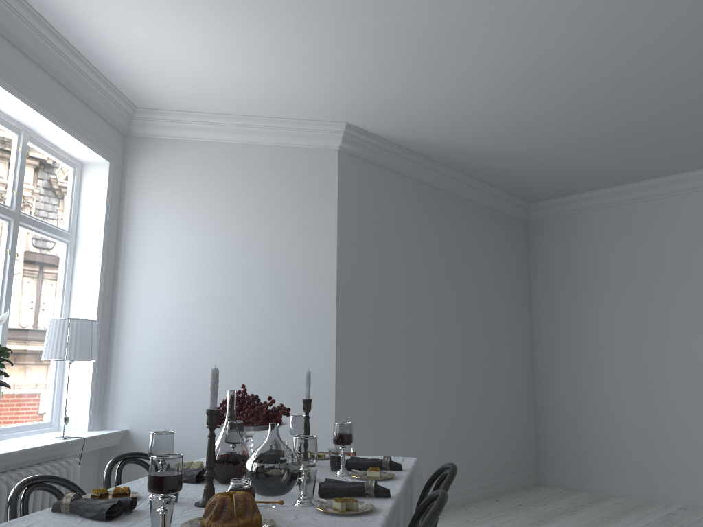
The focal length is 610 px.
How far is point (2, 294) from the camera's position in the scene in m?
3.86

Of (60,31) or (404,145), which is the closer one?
(60,31)

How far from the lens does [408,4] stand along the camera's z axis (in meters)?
3.49

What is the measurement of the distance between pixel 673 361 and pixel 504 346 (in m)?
1.72

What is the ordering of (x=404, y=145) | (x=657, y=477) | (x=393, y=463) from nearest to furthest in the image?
(x=393, y=463), (x=404, y=145), (x=657, y=477)

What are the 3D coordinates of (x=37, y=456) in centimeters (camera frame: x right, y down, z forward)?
(-183, 113, 355)

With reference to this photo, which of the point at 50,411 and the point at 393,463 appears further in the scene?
the point at 50,411

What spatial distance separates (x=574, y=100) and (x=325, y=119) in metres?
1.98

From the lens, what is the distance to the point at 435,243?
615 centimetres

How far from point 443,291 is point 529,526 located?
226cm

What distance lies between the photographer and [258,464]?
2.06 metres

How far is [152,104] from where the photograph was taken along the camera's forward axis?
4823 mm

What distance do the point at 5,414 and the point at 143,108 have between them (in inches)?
97.7

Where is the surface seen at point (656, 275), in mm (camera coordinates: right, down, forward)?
(3275, 129, 6533)

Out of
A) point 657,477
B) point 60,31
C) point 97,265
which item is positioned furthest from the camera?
point 657,477

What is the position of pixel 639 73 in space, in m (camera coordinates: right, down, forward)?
(2.02, -1.33, 4.26)

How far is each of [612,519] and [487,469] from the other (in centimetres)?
130

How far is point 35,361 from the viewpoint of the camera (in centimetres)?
422

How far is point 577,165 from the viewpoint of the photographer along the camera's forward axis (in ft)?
20.2

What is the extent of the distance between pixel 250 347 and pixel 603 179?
13.9ft

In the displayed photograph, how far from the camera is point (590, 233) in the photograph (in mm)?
7089

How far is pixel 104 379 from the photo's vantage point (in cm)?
461

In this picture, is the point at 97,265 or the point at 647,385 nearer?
the point at 97,265
